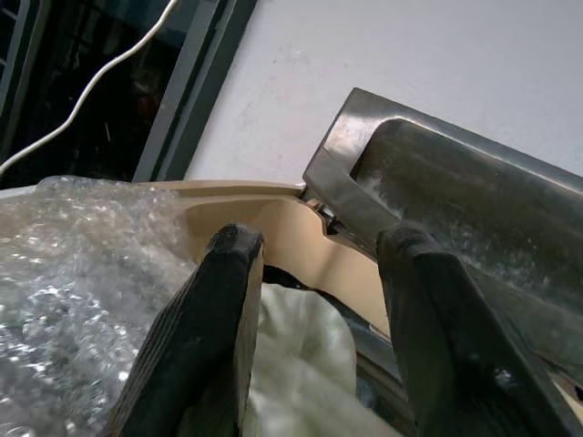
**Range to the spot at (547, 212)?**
Around 37.6 cm

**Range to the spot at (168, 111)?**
Around 75.6 cm

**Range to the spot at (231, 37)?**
Around 72.5 cm

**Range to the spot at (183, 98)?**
Around 75.0 cm

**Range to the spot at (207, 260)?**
Around 7.2 cm

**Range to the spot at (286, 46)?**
Around 70.1 cm

